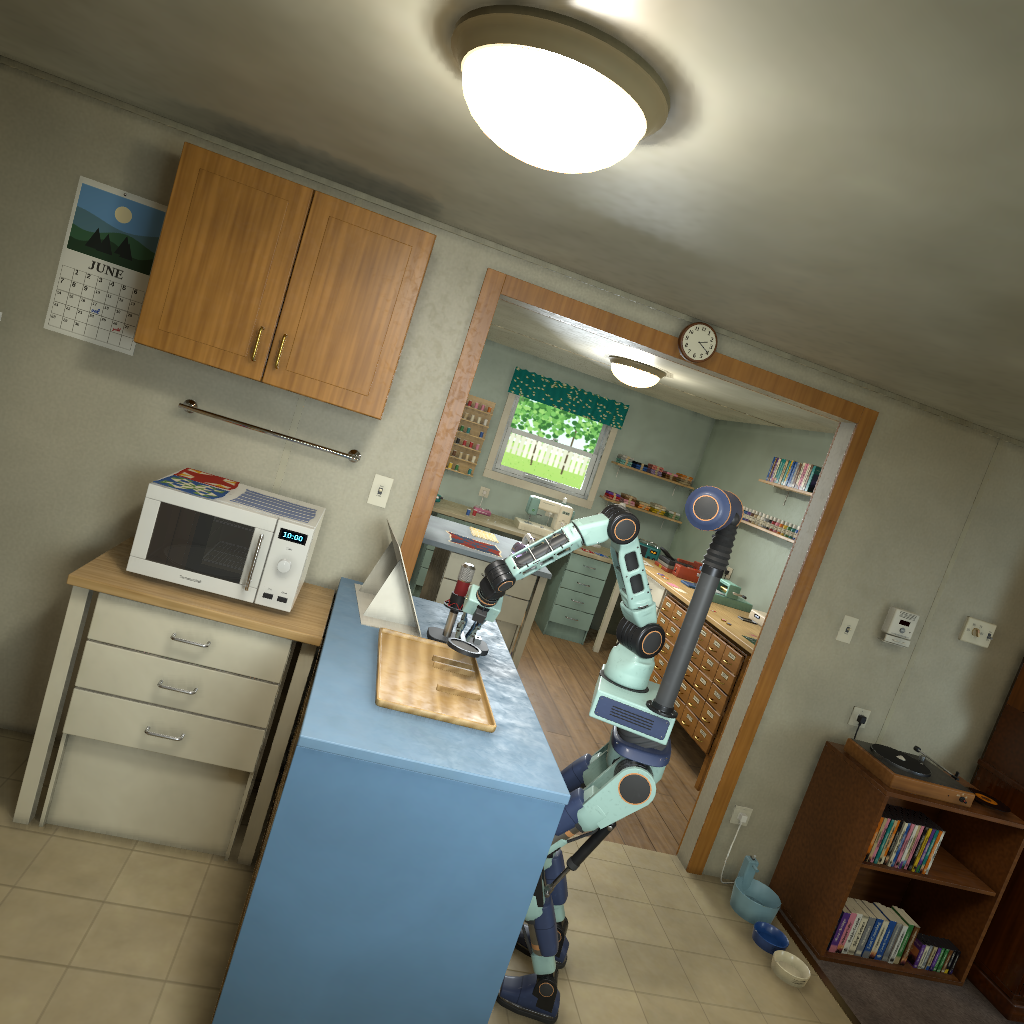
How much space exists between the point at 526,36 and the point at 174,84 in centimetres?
137.0

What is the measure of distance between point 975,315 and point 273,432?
206.5cm

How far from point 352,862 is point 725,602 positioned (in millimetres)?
3784

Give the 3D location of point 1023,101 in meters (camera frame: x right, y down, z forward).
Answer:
(0.631, -0.507, 0.914)

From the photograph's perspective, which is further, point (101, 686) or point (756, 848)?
point (756, 848)

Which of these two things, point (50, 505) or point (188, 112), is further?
point (50, 505)

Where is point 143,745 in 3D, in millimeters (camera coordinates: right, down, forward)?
(-1100, 697, 2210)

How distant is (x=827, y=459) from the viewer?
10.004 feet

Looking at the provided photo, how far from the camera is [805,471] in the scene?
4822mm

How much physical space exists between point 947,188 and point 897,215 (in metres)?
0.158

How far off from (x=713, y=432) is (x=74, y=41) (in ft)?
18.277

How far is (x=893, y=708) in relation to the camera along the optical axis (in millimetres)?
3192

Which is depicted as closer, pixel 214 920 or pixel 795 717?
pixel 214 920

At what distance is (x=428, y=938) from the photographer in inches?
63.95

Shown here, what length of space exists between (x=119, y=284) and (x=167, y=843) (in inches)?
70.86

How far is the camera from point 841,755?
303.7 cm

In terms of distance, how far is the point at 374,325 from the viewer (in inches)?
90.39

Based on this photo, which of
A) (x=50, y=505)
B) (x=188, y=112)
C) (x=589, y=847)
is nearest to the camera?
(x=589, y=847)

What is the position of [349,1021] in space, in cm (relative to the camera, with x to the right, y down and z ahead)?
(-35.8, 112.1, 162.9)

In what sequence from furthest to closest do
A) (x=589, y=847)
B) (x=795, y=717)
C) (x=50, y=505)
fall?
1. (x=795, y=717)
2. (x=50, y=505)
3. (x=589, y=847)

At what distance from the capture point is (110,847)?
223.3 centimetres

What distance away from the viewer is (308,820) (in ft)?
5.029

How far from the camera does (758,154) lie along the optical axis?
1285 mm
